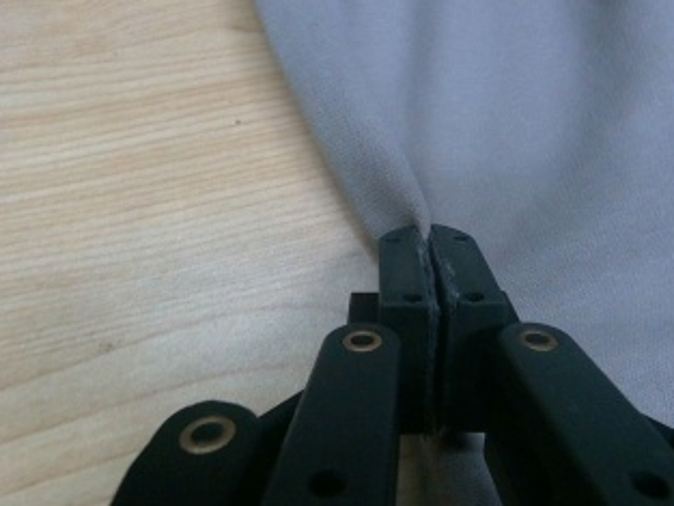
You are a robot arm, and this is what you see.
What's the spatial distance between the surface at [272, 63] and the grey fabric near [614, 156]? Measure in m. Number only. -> 0.102
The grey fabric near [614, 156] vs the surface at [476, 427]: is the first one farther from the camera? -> yes
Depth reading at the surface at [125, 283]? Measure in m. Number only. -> 0.122
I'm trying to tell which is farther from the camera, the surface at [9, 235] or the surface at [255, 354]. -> surface at [9, 235]
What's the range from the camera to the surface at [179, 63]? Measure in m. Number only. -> 0.153
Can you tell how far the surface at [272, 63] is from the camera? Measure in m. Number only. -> 0.146
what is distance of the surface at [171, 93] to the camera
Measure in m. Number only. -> 0.148
